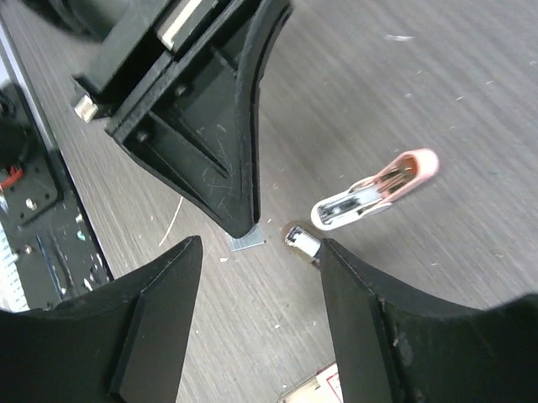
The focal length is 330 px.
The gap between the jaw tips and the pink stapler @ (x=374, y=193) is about 6.2 in.
